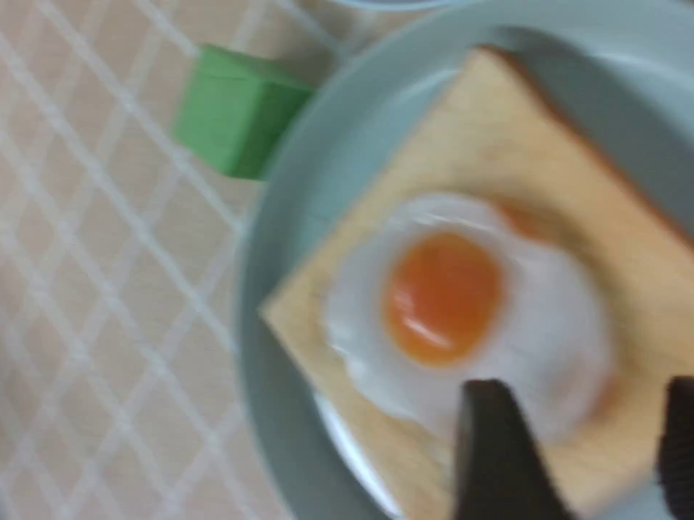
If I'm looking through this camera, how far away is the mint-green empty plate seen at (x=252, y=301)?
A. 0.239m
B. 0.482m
A
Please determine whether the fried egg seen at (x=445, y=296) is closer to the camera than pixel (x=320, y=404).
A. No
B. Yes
B
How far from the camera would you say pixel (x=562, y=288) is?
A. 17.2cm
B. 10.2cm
A
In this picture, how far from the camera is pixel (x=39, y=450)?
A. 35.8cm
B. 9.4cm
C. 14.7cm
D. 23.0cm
A
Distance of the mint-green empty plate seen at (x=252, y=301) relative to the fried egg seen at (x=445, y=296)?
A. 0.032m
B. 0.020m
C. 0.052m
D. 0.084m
D
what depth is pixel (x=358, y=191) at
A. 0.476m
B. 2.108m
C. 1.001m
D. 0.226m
D
